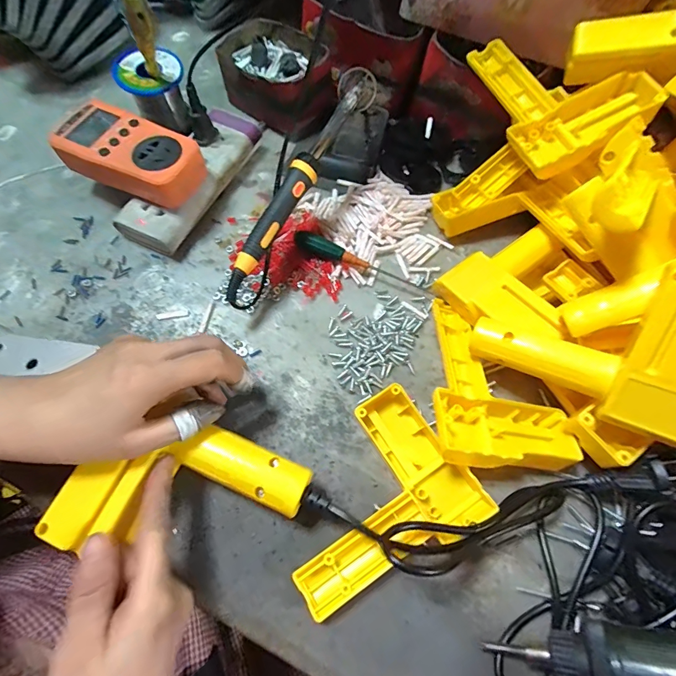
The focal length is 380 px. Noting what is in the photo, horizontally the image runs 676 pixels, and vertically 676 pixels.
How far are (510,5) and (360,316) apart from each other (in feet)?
1.027

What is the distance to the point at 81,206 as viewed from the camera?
373mm

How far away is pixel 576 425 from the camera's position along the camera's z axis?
0.911ft

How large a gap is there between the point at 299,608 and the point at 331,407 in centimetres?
14.2

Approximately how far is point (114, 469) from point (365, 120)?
0.416 metres

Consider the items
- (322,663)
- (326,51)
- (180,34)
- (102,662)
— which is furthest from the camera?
(180,34)

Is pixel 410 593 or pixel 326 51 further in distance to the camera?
pixel 326 51

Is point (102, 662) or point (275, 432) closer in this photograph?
point (102, 662)

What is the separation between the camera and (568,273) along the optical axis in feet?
1.066

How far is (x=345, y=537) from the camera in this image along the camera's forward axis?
0.265 metres

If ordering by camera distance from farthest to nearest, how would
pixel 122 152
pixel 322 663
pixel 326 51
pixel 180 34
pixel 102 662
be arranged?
pixel 180 34, pixel 326 51, pixel 122 152, pixel 322 663, pixel 102 662

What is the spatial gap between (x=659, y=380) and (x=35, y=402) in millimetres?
372

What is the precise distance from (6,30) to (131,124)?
19.1cm

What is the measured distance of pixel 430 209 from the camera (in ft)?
1.308

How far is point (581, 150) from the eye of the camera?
0.308 m

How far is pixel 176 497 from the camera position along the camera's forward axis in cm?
28.1

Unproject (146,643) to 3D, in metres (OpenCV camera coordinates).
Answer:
(-0.100, 0.160, 0.199)

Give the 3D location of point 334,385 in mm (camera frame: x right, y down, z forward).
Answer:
(-3, 41, 325)

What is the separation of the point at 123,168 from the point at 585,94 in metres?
0.396

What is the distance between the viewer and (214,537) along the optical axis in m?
0.276

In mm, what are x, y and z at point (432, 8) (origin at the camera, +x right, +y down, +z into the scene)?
(91, -317, 366)

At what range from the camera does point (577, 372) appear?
265 mm

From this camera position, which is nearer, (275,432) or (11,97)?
(275,432)
